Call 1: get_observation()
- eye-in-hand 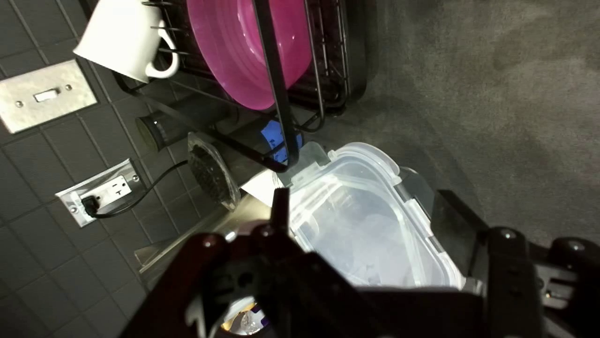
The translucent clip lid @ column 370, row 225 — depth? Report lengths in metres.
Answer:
0.317
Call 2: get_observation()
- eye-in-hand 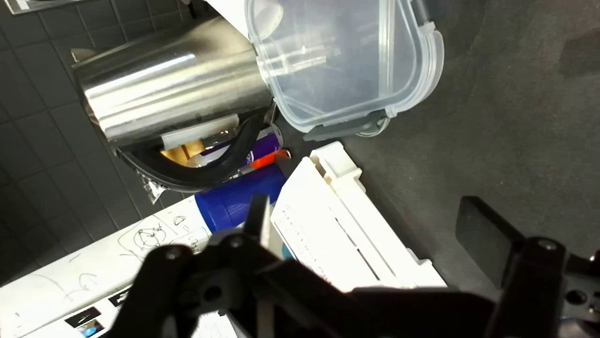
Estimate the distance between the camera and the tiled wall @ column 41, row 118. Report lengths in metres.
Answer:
0.544
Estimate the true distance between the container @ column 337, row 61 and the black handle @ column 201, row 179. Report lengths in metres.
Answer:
0.254
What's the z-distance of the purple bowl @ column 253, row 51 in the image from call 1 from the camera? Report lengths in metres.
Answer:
0.321
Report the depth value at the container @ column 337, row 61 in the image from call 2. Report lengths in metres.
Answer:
0.277
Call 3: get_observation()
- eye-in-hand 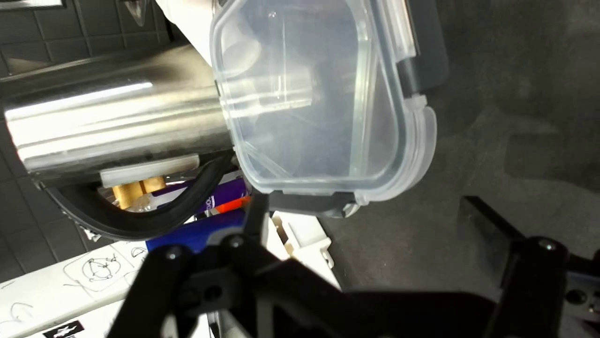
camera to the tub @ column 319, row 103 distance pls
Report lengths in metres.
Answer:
0.204
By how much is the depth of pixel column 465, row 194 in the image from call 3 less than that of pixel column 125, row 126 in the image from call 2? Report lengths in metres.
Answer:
0.197
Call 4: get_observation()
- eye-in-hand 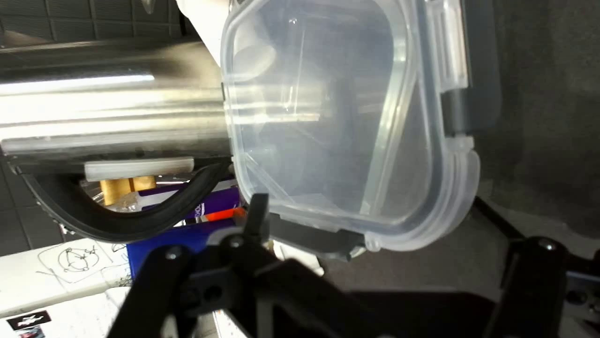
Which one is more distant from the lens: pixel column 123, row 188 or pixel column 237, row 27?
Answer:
pixel column 123, row 188
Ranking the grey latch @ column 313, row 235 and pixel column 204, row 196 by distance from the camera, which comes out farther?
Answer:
pixel column 204, row 196
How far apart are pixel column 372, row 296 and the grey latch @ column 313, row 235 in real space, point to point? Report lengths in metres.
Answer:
0.089
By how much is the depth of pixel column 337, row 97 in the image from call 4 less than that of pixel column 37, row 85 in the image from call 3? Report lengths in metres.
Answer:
0.165
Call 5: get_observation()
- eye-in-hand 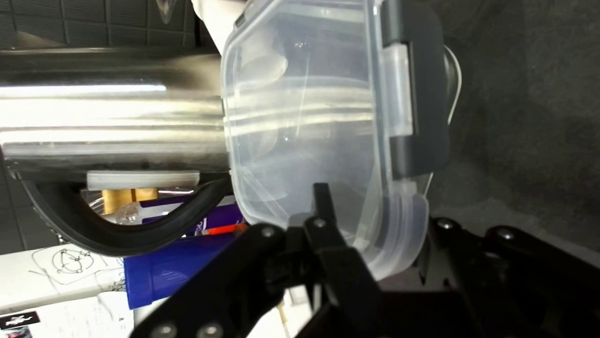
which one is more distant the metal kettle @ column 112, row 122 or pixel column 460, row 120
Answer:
metal kettle @ column 112, row 122
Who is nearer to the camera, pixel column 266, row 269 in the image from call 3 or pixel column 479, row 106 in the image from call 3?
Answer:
pixel column 266, row 269 in the image from call 3
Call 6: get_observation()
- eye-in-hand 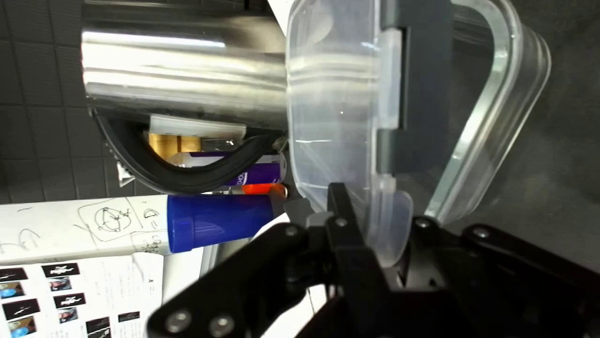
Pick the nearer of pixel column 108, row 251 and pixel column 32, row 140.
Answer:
pixel column 32, row 140
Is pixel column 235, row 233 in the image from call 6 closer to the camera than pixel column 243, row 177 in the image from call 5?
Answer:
Nope.
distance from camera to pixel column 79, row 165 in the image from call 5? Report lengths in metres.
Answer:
0.319
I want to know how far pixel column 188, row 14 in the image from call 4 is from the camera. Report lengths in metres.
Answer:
0.327
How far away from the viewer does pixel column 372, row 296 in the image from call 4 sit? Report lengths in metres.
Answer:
0.093
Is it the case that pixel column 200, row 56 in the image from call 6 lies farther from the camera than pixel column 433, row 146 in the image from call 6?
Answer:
Yep.
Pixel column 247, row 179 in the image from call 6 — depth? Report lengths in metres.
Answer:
0.462
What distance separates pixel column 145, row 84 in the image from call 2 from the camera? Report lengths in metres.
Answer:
0.418
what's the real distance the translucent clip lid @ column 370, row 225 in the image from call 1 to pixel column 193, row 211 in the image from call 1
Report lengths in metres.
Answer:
0.443
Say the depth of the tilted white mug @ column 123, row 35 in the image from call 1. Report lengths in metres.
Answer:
0.425
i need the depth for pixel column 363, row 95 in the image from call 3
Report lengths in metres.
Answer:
0.169
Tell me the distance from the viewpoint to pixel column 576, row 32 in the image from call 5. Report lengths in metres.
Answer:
0.141
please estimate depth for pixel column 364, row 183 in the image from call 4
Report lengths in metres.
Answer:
0.161
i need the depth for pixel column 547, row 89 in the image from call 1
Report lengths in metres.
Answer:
0.215
